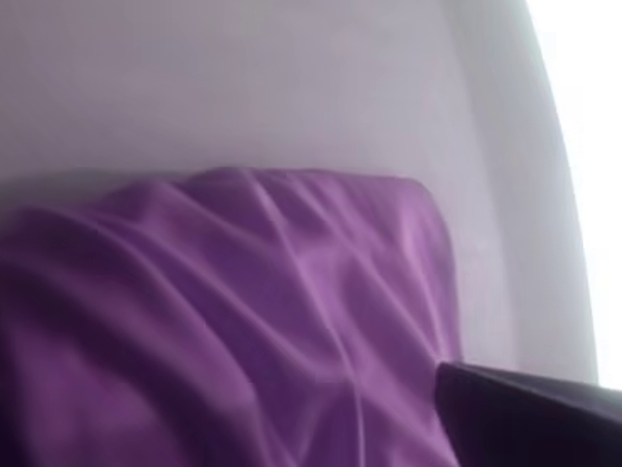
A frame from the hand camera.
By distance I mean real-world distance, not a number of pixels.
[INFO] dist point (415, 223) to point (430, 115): 0.062 m
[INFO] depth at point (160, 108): 0.120 m
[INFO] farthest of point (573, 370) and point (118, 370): Point (573, 370)
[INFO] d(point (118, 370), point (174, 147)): 0.063 m
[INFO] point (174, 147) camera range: 0.122 m
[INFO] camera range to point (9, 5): 0.095 m
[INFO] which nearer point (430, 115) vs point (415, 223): Point (415, 223)
